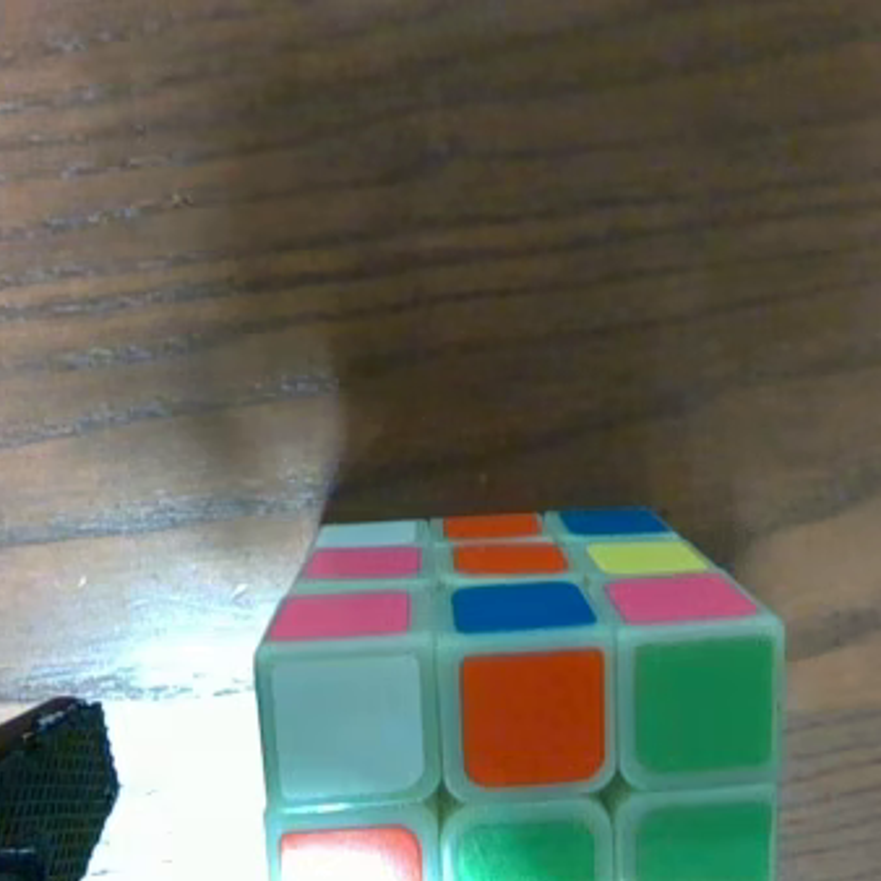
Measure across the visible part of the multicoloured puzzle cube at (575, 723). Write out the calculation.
Actual size ≈ 5.5 cm
Opposite edges: (261, 723), (780, 723)
Size in the image = 780 − 261 = 519 px
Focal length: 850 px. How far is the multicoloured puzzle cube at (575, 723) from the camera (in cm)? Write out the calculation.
Depth = focal length × actual size ÷ size in the image = 850 × 5.5 ÷ 519 = 9.0 cm
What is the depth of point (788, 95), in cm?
13.6
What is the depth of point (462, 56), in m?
0.132
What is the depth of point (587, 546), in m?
0.121
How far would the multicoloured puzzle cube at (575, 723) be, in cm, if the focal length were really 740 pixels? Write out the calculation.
Depth = focal length × actual size ÷ size in the image = 740 × 5.5 ÷ 519 = 7.8 cm
